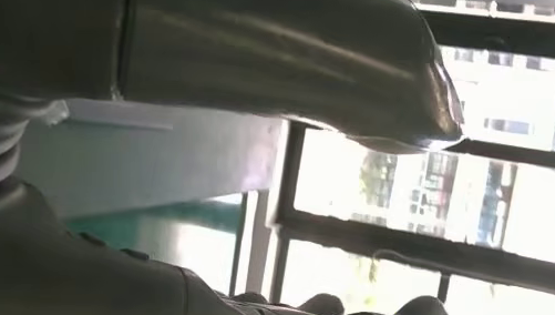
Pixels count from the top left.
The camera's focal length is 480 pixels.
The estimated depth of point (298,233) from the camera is 1.88 m.
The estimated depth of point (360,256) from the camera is 1.81 m.
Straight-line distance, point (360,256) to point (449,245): 0.34 m.
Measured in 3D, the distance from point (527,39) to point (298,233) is 1.09 m.
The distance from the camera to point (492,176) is 1.61 m.
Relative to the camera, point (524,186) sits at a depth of 1.56 m.
